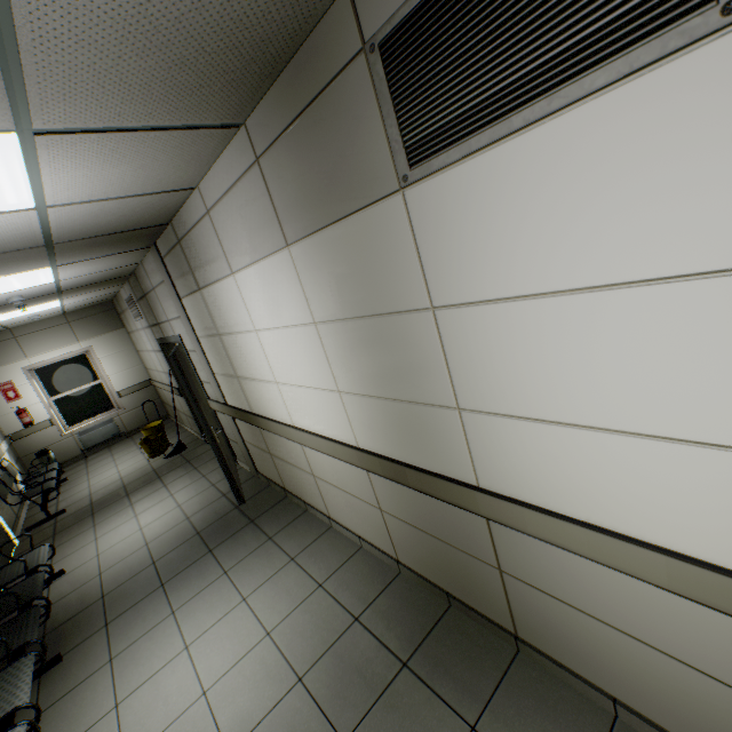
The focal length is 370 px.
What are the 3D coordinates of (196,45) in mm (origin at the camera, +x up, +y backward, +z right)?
(1166, -1330, -617)

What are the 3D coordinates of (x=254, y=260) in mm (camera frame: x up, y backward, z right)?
(769, -2660, -811)

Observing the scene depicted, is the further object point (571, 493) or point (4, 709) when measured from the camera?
point (4, 709)

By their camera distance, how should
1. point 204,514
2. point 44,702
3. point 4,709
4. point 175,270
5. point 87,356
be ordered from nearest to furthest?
point 4,709 → point 44,702 → point 175,270 → point 204,514 → point 87,356

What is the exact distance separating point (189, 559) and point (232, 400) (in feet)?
5.90

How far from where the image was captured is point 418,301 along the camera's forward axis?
166 cm

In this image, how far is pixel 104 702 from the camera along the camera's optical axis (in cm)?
266

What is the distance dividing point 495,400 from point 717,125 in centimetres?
104

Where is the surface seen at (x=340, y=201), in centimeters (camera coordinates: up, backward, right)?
(79, -177, -12)

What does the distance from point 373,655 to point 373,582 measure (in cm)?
56

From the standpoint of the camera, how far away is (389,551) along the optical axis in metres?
3.00

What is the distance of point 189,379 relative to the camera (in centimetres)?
432

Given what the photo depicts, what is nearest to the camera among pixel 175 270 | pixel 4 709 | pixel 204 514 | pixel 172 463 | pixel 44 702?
pixel 4 709

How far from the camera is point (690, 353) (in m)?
1.00

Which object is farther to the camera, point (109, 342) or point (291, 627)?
point (109, 342)

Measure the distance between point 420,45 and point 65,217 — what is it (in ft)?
8.83

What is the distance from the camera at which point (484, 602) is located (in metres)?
2.26

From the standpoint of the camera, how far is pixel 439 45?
1.15m

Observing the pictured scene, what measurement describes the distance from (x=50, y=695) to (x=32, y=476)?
18.9 feet

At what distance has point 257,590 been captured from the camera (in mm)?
3223

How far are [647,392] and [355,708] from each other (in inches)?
93.3

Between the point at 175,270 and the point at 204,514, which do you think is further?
the point at 204,514

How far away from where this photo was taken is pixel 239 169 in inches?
91.0
